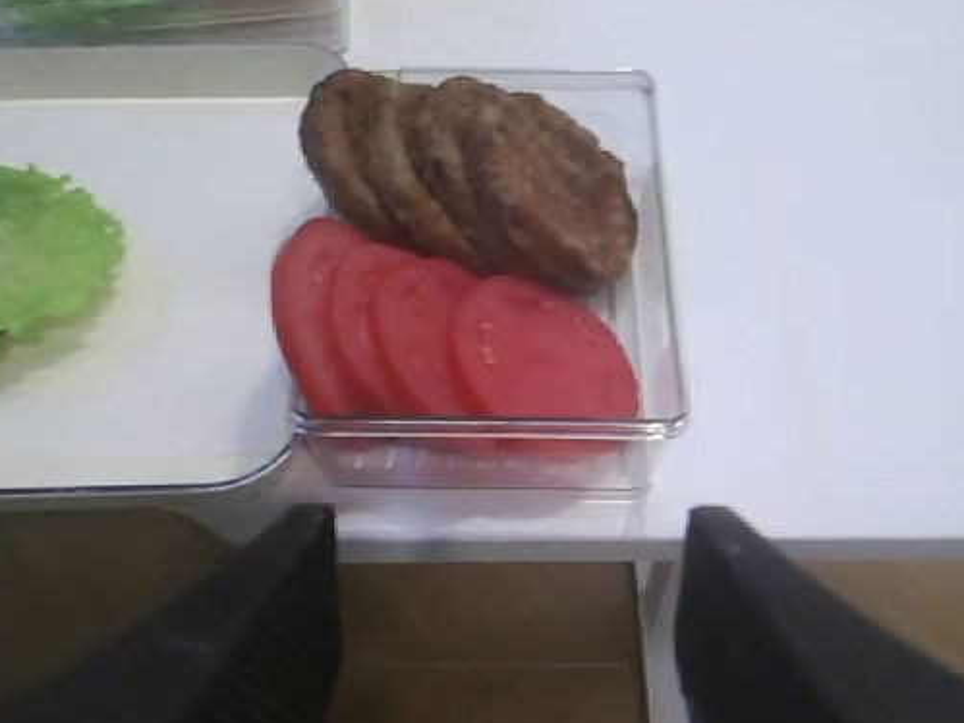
Query: How far do I shift left or right to line up with the bright green ruffled lettuce leaf at <2, 250>?
Result: 0.208 m left
Query: How far does the arm still need to advance before the fingertips are even with the bright green ruffled lettuce leaf at <2, 250>?
Result: 0.281 m
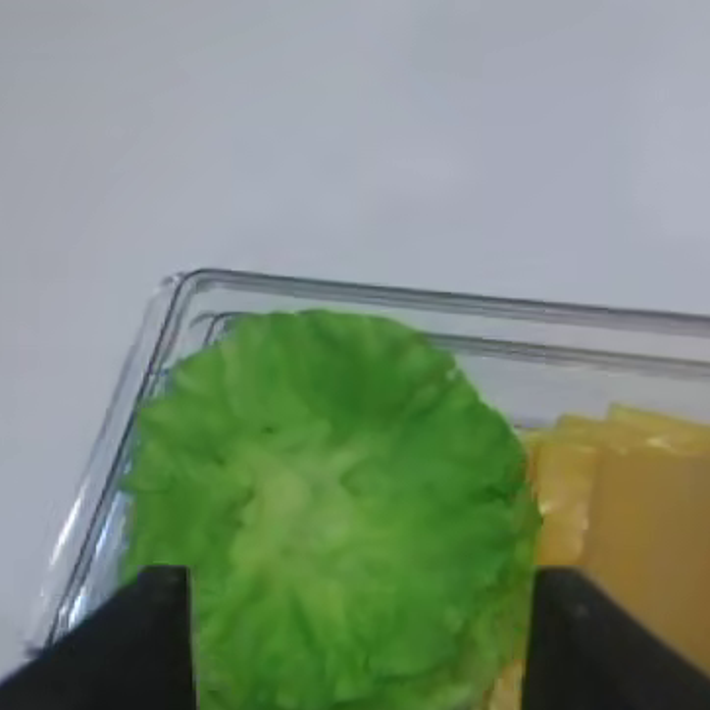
Query: How far do I shift left or right to line up with the bright green ruffled lettuce leaf?
Result: 0.007 m left
Query: How far does the arm still need to advance before the fingertips are even with the bright green ruffled lettuce leaf?
Result: 0.149 m
